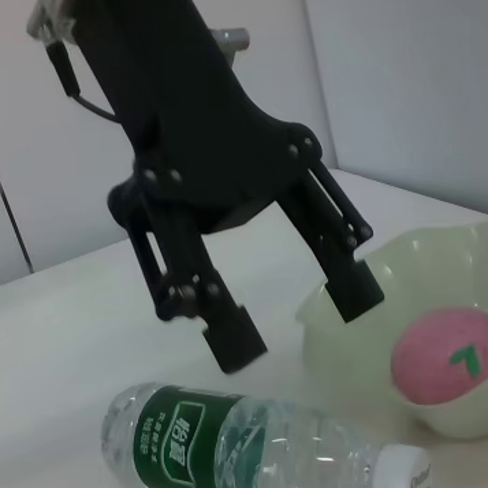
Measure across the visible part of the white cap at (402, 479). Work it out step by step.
True span ≈ 2.5 cm
Endpoints: (374, 474), (429, 485)
Apparent span = √((429 − 374)² + (485 − 474)²) = 56 px
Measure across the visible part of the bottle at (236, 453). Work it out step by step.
True span ≈ 17.8 cm
Endpoints: (103, 431), (429, 486)
Apparent span = √((429 − 103)² + (486 − 431)²) = 331 px
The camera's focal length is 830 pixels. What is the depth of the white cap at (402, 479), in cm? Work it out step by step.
Distance from the camera = focal length × true span ÷ apparent span = 830 × 2.5 ÷ 56 = 37.1 cm
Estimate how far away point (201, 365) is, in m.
0.602
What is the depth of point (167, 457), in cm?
42.9
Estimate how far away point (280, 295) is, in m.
0.681
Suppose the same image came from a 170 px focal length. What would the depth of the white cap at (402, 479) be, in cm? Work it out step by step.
Distance from the camera = focal length × true span ÷ apparent span = 170 × 2.5 ÷ 56 = 7.6 cm
